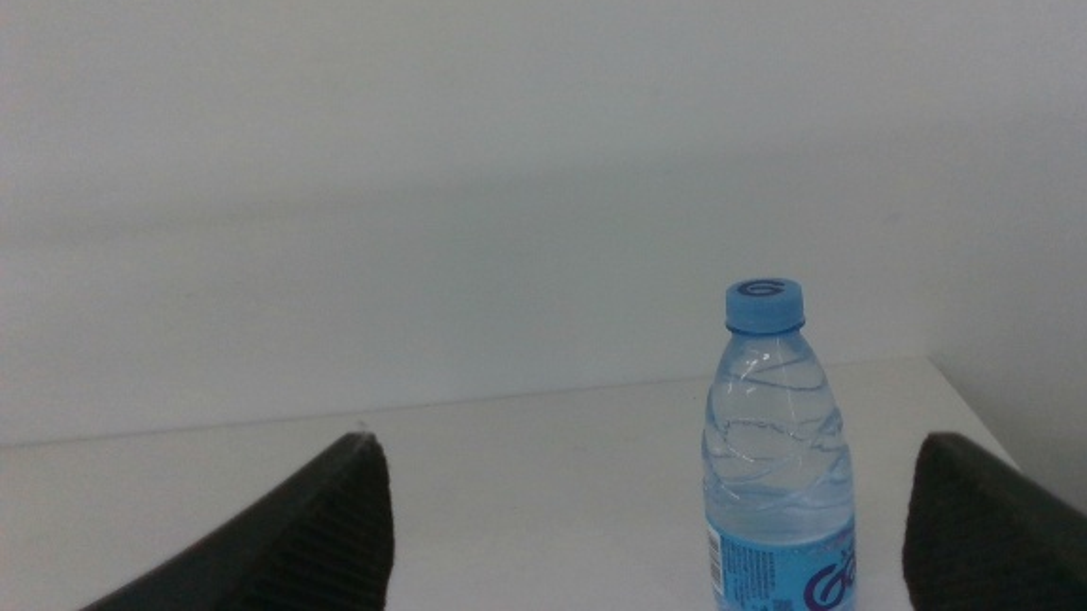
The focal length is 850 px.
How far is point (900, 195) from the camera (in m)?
0.618
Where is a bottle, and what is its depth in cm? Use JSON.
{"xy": [776, 449], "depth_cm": 35.1}
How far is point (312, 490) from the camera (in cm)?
9.7
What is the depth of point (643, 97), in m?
0.597
